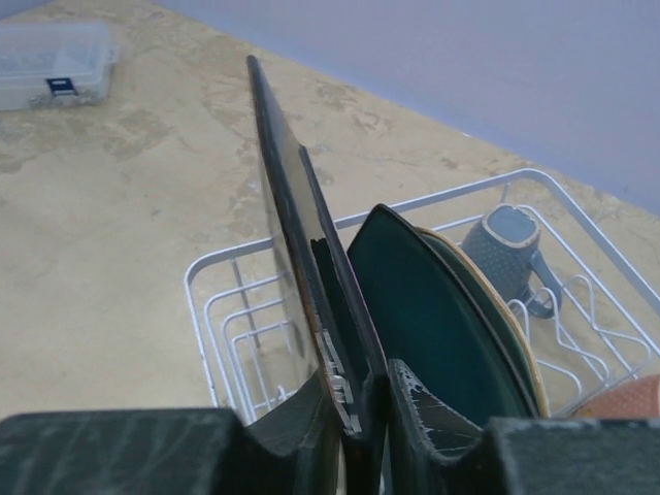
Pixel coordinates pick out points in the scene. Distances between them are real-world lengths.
Based on this photo, what's the distance between the spot at pixel <416, 32> and the spot at pixel <555, 190>? -> I get 30.1 cm.
From this vantage point, how far off is the spot at pixel <416, 32>? -> Maybe 55.4 cm.
I'd like the distance from the camera to the spot at pixel <105, 272>. -> 44.2 cm or so.
Who's closer to the camera, the spot at pixel <635, 112> or the spot at pixel <555, 190>? -> The spot at pixel <555, 190> is in front.
Along the viewing direction, how far away is the spot at pixel <633, 184>? -> That's 50.6 cm.
I need to know which of the spot at pixel <275, 29> and the spot at pixel <514, 394> is farther from the camera. -> The spot at pixel <275, 29> is further.
